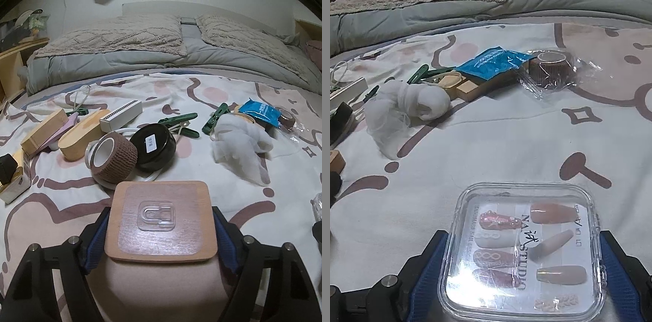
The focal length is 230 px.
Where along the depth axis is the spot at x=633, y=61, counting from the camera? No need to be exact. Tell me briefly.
Estimated at 24 cm.
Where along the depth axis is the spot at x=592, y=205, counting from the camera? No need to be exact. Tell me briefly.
Estimated at 11 cm.
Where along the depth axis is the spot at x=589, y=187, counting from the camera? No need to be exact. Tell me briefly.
Estimated at 12 cm.
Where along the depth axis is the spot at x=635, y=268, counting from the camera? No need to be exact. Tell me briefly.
Estimated at 7 cm.
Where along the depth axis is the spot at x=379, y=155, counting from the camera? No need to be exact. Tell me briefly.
Estimated at 18 cm.
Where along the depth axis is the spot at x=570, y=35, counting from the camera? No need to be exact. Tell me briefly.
Estimated at 29 cm.
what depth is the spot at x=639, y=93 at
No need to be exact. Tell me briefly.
19 cm, roughly.
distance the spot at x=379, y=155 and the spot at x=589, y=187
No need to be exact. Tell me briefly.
Just about 16 cm.
